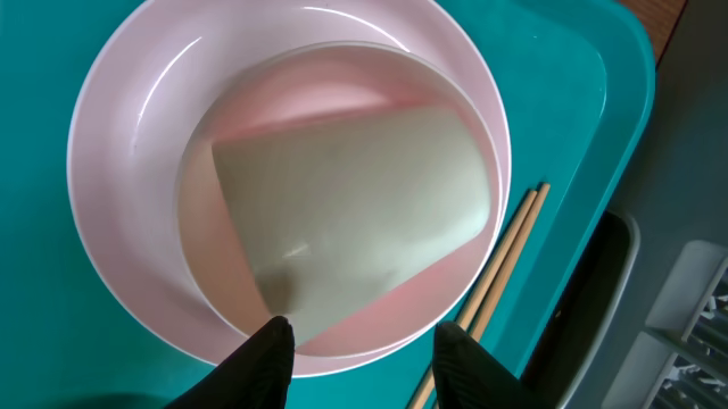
i need the depth for point (146,93)
A. 144 millimetres
B. 263 millimetres
Answer:
A
i need the depth for the cup near (354,205)
A. 68 millimetres
B. 40 millimetres
C. 23 millimetres
D. 117 millimetres
Answer:
D
i need the depth for the plate near (114,170)
A. 263 millimetres
B. 849 millimetres
C. 473 millimetres
D. 146 millimetres
Answer:
D
i need the depth for point (535,190)
A. 206 millimetres
B. 339 millimetres
Answer:
A
i need the depth for point (289,26)
A. 73 millimetres
B. 153 millimetres
C. 106 millimetres
D. 51 millimetres
Answer:
B
i need the depth for point (360,161)
A. 255 millimetres
B. 119 millimetres
Answer:
B
Give me the range from the camera to point (137,199).
A. 72 millimetres
B. 153 millimetres
Answer:
B
What's the distance from my viewpoint to point (286,270)?
A. 199 millimetres
B. 113 millimetres
C. 349 millimetres
Answer:
B
